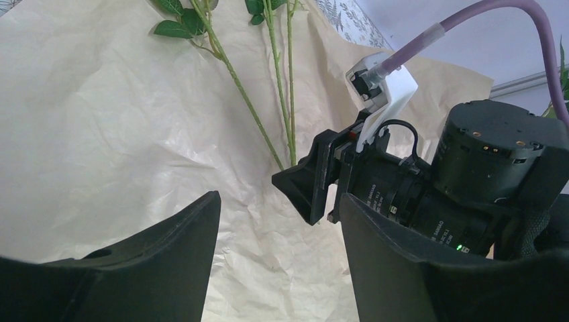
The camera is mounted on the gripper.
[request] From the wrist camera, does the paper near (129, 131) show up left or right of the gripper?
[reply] left
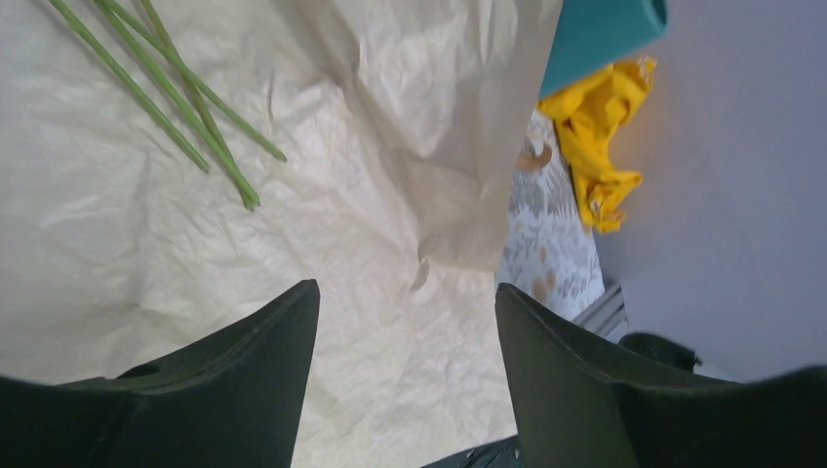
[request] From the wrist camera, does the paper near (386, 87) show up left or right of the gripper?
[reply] left
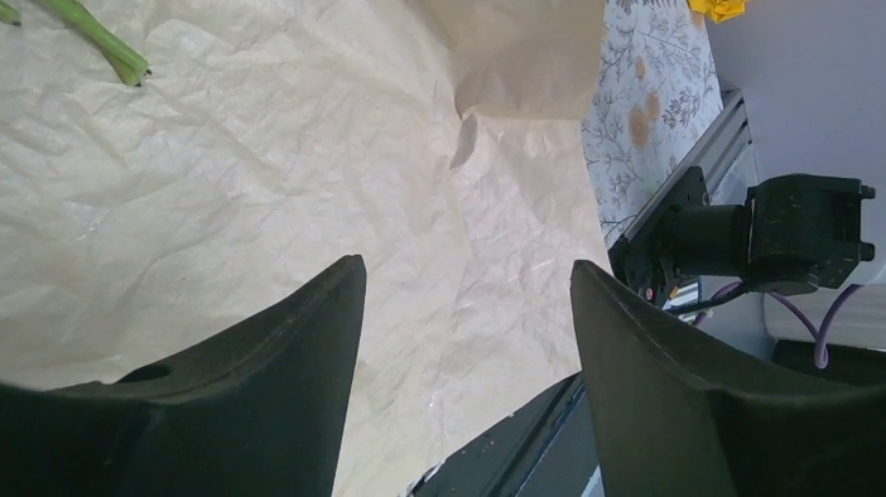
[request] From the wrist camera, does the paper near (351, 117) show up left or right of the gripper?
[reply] left
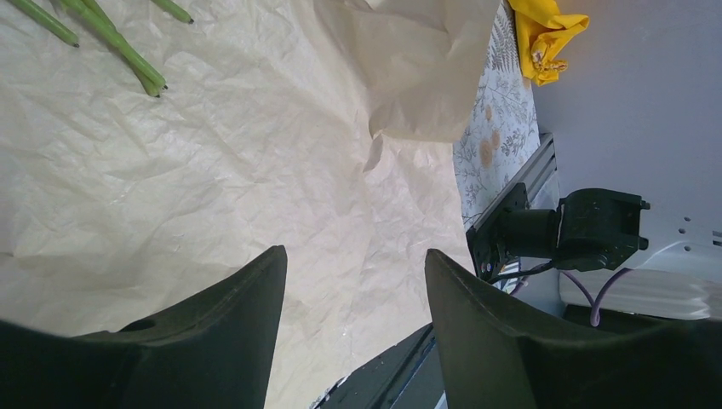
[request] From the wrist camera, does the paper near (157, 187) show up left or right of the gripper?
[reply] left
